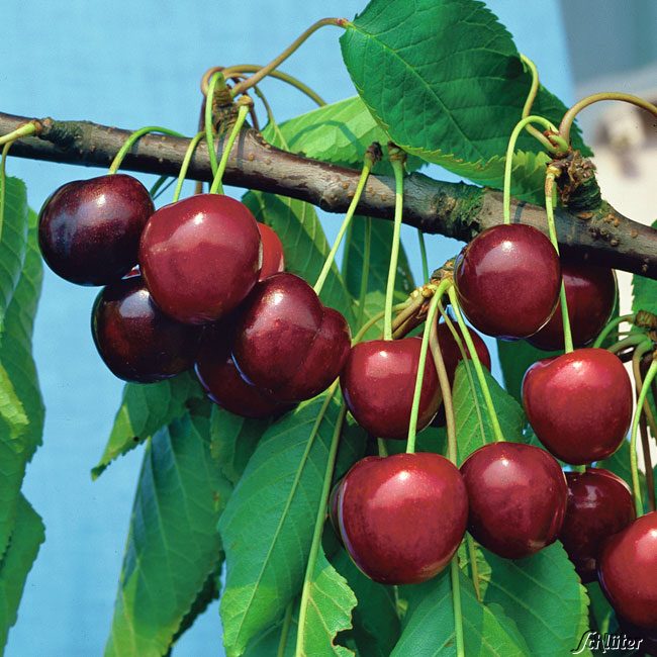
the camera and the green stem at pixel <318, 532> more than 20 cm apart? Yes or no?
yes
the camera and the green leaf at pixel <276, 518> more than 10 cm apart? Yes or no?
yes
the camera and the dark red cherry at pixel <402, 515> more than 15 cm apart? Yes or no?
yes
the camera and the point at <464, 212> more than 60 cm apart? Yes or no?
no
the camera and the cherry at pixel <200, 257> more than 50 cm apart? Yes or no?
no
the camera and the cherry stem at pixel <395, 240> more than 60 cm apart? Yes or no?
no
